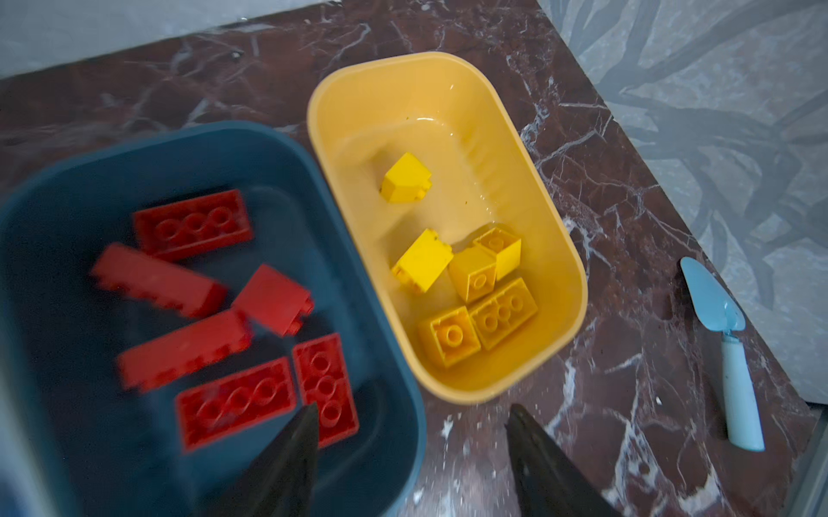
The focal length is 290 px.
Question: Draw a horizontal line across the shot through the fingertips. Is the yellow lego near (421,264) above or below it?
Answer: Above

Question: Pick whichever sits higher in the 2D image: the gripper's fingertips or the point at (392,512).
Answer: The gripper's fingertips

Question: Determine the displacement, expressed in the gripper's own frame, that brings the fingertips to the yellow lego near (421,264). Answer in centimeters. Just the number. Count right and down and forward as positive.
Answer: 0.8, 2.2, 14.3

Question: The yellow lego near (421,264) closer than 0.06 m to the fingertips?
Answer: No

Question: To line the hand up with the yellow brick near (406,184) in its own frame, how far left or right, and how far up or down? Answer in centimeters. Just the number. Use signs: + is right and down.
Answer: -0.4, -2.9

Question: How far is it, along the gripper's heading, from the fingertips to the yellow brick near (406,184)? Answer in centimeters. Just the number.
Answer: 18.4

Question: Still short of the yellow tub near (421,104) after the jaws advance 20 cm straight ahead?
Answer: Yes

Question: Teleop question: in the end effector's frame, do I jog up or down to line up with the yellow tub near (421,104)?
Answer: up

